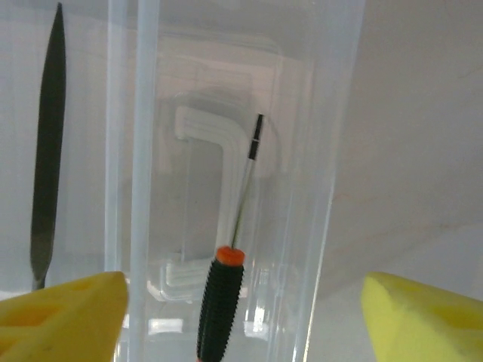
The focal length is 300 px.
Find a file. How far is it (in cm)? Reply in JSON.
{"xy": [47, 151], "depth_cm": 20.2}
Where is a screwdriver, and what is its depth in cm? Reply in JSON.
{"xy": [222, 301], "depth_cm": 10.9}
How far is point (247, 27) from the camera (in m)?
0.20
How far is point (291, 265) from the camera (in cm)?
23.9
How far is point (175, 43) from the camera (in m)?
0.20
